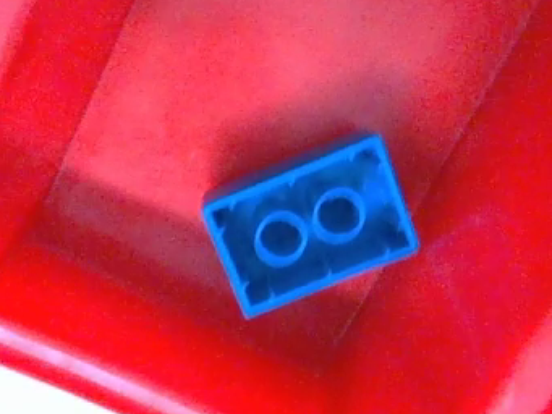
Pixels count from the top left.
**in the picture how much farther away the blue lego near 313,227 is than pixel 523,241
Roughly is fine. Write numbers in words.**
Three centimetres.

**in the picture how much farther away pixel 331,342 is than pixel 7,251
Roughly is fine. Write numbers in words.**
Three centimetres.

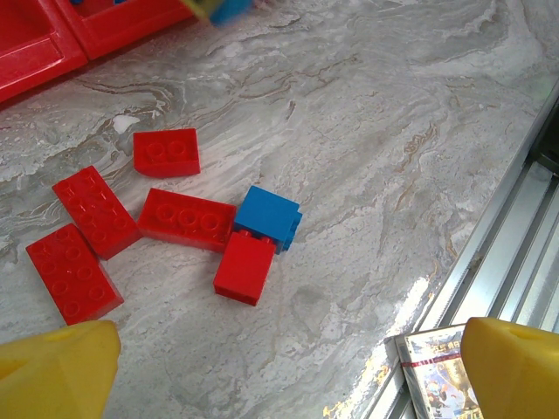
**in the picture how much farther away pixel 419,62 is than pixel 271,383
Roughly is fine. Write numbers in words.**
Fifteen centimetres.

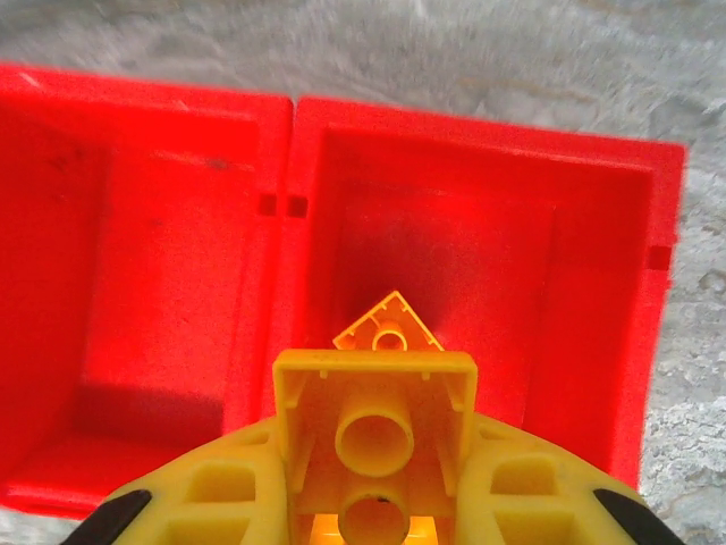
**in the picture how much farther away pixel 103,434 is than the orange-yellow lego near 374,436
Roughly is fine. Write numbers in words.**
Fifteen centimetres.

